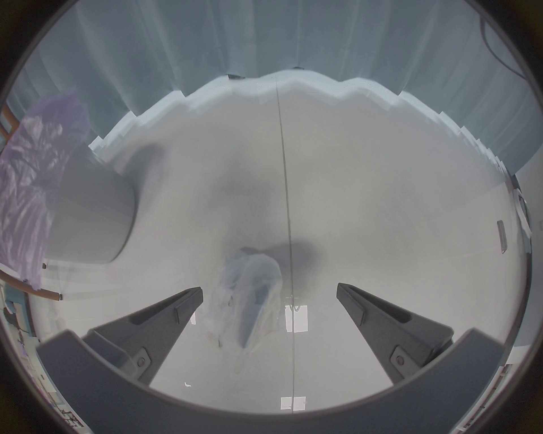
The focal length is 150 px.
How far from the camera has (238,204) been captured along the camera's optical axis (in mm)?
192

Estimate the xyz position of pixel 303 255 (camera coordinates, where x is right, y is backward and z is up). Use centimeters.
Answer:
(3.9, -16.9, -4.5)

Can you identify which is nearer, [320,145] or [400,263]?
[400,263]

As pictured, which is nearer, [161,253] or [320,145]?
[161,253]

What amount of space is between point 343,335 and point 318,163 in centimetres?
23.4

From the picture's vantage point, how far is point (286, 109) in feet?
0.867

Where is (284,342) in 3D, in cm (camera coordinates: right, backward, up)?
(1.5, -12.9, -13.7)

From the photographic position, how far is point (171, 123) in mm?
276

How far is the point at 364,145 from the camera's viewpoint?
0.228m

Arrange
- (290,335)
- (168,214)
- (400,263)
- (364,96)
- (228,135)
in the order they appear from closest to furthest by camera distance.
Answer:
(290,335), (400,263), (168,214), (228,135), (364,96)

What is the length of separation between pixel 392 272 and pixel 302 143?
0.237 m

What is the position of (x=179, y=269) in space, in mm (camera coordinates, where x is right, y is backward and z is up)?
(-119, -165, -69)

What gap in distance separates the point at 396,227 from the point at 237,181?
24.5 centimetres

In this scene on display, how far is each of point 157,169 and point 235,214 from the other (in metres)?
0.203

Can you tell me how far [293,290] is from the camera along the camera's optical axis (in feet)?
0.508

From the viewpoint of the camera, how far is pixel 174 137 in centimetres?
25.9

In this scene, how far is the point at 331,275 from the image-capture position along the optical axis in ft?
0.521

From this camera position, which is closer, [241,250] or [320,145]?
[241,250]

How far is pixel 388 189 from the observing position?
19.6 cm

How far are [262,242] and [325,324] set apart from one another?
0.398 feet

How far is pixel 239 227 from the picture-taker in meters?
0.181

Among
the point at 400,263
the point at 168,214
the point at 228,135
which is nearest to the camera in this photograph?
the point at 400,263

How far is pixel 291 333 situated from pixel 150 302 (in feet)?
0.640
